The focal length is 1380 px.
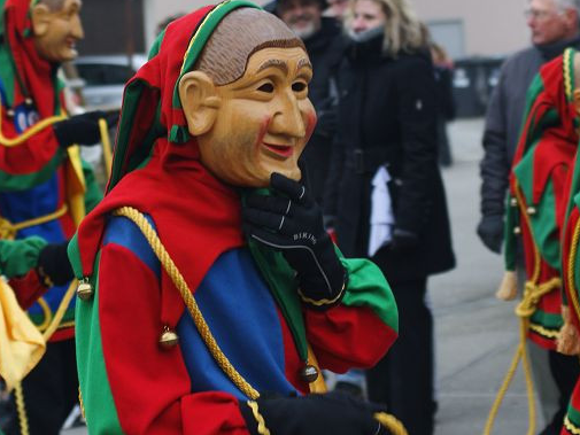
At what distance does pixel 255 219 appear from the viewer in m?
2.76

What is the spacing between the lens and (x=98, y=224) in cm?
279

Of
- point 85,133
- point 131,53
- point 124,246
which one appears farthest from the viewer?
point 131,53

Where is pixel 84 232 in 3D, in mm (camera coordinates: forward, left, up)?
(2805, 421, -31)

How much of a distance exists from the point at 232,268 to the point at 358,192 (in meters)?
3.61

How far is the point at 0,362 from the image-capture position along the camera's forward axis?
3.94 m

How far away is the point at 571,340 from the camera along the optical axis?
4532 mm

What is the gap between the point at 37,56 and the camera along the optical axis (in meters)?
5.84

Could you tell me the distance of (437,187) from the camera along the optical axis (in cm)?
632

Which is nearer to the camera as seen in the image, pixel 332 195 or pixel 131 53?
pixel 332 195

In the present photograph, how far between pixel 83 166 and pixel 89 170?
3.2 inches

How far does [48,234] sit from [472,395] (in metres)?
2.68

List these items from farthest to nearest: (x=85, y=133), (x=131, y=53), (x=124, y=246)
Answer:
(x=131, y=53) > (x=85, y=133) > (x=124, y=246)

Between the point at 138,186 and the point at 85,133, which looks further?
the point at 85,133

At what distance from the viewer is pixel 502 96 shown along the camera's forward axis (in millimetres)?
6735

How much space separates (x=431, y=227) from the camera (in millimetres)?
6331

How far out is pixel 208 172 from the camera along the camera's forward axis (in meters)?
2.84

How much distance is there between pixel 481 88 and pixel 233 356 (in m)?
28.4

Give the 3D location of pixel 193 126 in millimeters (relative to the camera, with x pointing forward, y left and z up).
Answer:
(2749, 193, 182)

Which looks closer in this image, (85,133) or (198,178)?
(198,178)

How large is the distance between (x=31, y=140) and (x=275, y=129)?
3.03 m

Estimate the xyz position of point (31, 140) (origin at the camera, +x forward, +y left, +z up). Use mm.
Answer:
(5606, 1061, 316)

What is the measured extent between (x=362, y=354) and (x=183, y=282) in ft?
1.65
